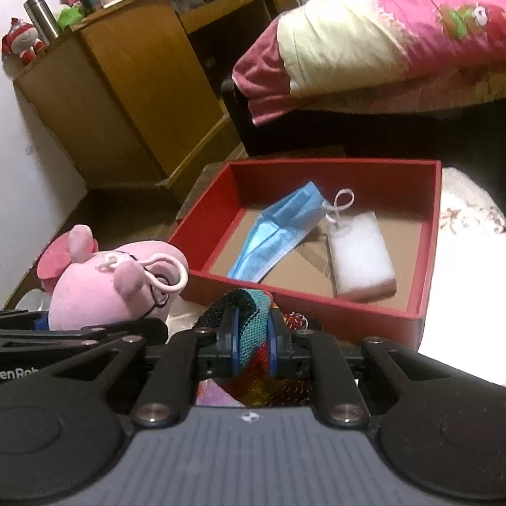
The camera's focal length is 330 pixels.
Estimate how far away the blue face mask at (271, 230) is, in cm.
39.3
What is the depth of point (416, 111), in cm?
40.9
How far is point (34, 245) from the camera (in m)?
0.979
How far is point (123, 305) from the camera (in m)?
0.164
